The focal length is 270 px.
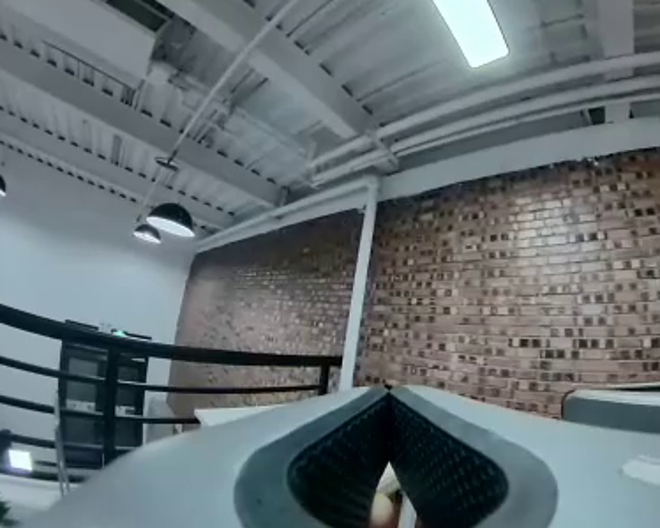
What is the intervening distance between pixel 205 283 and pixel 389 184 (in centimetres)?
419.3

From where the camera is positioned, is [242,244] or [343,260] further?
[242,244]

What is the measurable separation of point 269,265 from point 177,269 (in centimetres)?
339.4

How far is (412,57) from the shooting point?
1.482 meters

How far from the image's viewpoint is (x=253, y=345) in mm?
3242

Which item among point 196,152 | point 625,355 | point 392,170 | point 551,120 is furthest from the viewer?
point 196,152

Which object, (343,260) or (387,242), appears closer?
(387,242)

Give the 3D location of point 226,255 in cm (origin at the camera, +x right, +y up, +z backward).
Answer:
(-181.7, 15.0, -469.7)

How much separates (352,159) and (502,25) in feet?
4.965

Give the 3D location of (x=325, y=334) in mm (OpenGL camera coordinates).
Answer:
(-50, -635, -2385)

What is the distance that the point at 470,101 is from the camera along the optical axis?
129.2 centimetres

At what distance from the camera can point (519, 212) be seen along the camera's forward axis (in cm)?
141.1

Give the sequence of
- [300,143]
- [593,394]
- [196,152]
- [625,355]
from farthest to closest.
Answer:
[196,152], [300,143], [625,355], [593,394]

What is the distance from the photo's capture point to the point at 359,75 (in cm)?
174.2

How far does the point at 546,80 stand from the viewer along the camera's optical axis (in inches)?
37.85

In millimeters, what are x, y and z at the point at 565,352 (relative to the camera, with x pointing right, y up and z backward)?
(1220, -490, -1033)

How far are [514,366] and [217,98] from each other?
9.434ft

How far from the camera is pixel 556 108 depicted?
1100 millimetres

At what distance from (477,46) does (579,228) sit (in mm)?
1149

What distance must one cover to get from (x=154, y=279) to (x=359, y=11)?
584.2 centimetres

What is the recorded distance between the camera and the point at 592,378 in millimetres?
894

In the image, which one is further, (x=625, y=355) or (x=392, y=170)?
(x=392, y=170)

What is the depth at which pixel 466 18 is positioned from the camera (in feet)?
2.375
